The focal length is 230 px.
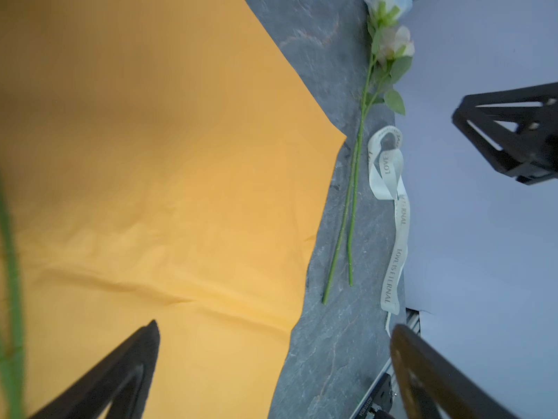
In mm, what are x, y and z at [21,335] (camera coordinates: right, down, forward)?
(-149, 68, 128)

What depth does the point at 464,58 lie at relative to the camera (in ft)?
1.580

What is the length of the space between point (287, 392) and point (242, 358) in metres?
0.095

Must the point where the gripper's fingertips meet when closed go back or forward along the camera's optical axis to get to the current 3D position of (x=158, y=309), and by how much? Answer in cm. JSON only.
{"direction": "forward", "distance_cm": 8.8}

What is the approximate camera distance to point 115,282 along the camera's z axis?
0.529 ft

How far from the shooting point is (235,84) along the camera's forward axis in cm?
23.2

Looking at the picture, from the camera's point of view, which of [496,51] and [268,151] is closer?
[268,151]

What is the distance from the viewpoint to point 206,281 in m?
0.210

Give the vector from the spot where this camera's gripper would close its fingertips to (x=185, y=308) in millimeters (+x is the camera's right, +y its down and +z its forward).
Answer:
(-75, 29, 102)

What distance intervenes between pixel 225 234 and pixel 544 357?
0.692 meters

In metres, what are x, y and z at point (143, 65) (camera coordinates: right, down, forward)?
(-0.104, -0.103, 0.173)

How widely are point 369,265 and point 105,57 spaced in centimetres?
44.9

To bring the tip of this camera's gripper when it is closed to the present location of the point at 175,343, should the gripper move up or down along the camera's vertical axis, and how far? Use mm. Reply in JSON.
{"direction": "down", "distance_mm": 54}

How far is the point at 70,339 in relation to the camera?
0.144 metres

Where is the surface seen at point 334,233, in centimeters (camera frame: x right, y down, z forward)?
(8.3, 3.4, 36.1)

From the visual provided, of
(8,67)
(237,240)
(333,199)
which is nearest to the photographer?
(8,67)

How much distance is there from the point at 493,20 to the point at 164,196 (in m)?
0.634

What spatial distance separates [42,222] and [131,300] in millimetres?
74

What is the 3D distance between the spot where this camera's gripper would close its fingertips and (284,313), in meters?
0.195

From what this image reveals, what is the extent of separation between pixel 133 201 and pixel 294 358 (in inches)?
10.05

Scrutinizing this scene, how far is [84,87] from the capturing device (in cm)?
14.8

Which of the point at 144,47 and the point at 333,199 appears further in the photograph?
the point at 333,199

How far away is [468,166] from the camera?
519mm

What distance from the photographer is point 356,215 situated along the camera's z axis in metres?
0.408

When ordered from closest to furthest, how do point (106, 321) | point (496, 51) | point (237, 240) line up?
point (106, 321) → point (237, 240) → point (496, 51)

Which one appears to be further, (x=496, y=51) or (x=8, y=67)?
(x=496, y=51)

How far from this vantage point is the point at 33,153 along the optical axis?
0.131 m
